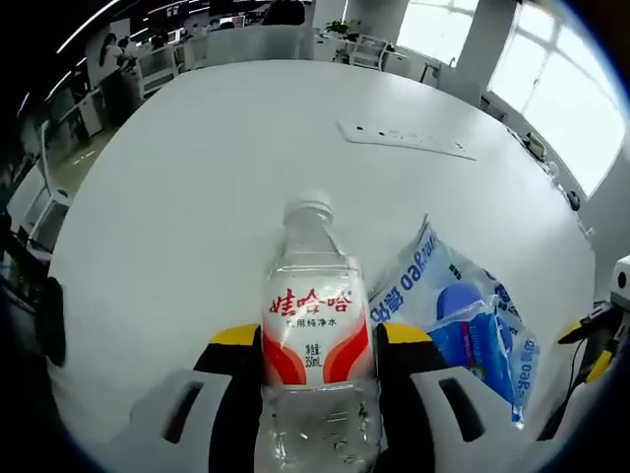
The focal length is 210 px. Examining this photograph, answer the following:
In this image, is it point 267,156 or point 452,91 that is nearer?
point 267,156

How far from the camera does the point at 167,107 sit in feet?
0.905

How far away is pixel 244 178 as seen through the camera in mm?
188

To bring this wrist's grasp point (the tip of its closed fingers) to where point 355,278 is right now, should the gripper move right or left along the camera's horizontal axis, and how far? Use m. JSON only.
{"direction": "right", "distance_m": 0.018}

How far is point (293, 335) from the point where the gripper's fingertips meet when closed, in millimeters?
52

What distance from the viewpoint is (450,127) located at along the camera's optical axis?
380 millimetres

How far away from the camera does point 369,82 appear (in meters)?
0.459

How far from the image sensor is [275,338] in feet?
0.245

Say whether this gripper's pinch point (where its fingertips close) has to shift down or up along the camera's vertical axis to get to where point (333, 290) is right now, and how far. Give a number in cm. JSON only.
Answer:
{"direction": "up", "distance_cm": 2.7}

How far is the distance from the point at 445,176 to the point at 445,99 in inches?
26.18

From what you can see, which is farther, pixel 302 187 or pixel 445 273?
pixel 302 187

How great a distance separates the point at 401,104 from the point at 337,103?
18.1 centimetres

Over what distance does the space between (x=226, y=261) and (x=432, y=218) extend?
0.198 metres

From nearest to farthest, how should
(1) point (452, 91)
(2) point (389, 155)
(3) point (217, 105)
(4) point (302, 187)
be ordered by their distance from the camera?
(4) point (302, 187) < (2) point (389, 155) < (3) point (217, 105) < (1) point (452, 91)

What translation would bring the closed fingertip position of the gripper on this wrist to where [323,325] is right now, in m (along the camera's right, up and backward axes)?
(0.003, 0.015, 0.048)

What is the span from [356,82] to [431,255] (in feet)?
1.661

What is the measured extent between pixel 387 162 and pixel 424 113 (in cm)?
29.8

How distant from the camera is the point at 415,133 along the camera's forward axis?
1.000ft

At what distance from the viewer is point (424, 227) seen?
0.497 ft

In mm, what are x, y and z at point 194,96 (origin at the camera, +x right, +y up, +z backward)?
(-271, 294, -306)

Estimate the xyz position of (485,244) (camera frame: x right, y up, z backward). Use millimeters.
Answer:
(196, -12, -191)

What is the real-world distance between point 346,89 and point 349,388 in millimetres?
502

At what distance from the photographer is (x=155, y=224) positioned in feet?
0.479

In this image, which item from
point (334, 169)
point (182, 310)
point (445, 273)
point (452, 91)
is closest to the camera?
point (182, 310)

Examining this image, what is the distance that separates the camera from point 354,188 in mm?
200

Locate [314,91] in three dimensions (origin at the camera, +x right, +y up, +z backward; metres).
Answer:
(-0.014, 0.288, -0.346)

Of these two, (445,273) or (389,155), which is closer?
(445,273)
